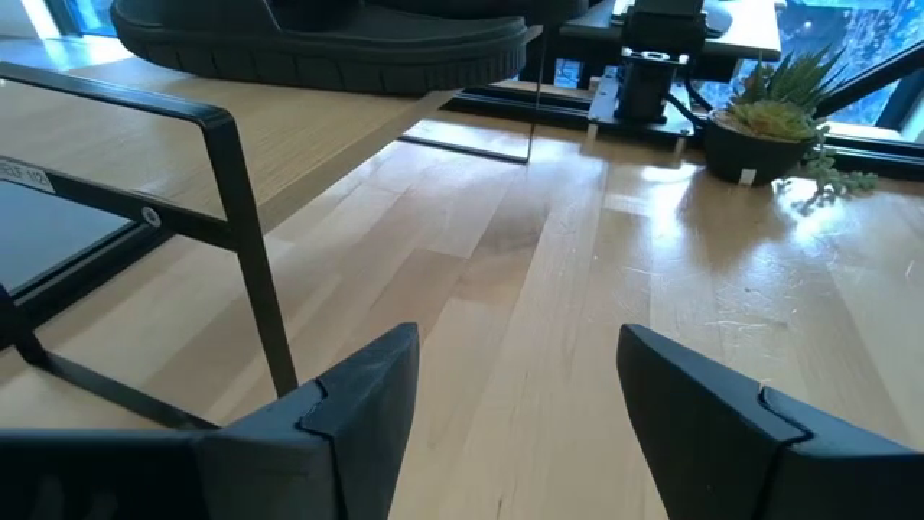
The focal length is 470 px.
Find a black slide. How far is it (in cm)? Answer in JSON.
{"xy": [315, 44], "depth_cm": 25.1}
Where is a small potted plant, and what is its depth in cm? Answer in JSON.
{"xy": [765, 132], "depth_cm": 46.3}
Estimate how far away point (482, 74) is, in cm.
27.2
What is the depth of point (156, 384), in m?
0.268
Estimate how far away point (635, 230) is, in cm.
42.4
